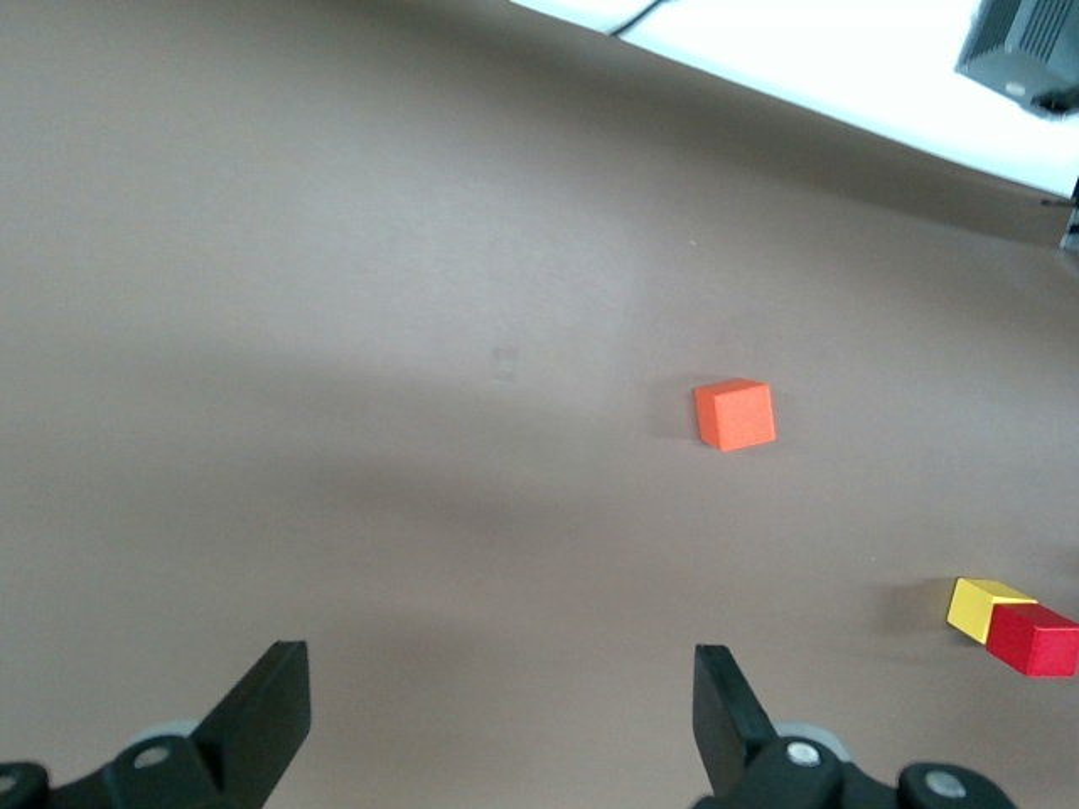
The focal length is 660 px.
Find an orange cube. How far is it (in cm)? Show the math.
Pixel: (735, 415)
Opposite edges: (696, 421), (773, 409)
Size in pixels = √((773 - 696)² + (421 - 409)²) = 78 px
Real size ≈ 6.6 cm
Distance = focal length × real size / size in pixels = 660 × 6.6 / 78 = 55.8 cm
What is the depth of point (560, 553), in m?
0.59
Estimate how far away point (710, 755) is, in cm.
13.1
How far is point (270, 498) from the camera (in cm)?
54.8
